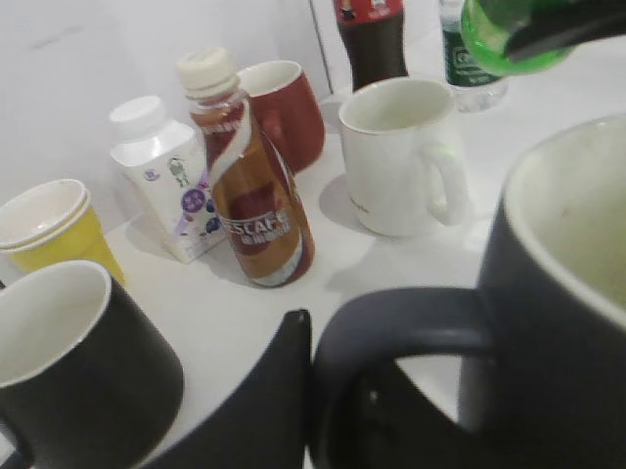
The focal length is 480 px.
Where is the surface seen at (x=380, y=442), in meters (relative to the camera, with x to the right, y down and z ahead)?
(0.009, 0.031, 0.066)

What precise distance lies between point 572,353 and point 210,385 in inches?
10.22

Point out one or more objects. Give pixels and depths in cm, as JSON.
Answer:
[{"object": "white carton", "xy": [161, 176], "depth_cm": 35.3}, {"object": "cola bottle", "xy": [372, 39], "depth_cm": 42.7}, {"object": "white mug", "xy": [401, 156], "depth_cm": 31.6}, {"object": "red mug", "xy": [285, 107], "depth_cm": 43.1}]

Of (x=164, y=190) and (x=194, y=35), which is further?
(x=194, y=35)

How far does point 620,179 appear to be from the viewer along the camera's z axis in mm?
107

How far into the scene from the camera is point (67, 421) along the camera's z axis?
228mm

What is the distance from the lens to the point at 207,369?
0.991ft

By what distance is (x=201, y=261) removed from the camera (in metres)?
0.392

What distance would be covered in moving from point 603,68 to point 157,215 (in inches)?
17.58

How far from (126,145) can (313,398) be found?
0.306 meters

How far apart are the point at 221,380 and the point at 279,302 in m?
0.066

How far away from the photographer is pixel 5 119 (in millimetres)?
376

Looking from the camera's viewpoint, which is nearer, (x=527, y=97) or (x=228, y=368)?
(x=228, y=368)

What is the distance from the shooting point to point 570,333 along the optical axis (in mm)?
66

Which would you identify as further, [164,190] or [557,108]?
[557,108]

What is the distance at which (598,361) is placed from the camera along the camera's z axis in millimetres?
63

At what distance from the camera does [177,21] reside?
443 millimetres

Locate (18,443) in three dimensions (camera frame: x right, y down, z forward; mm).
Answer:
(-145, 111, 237)
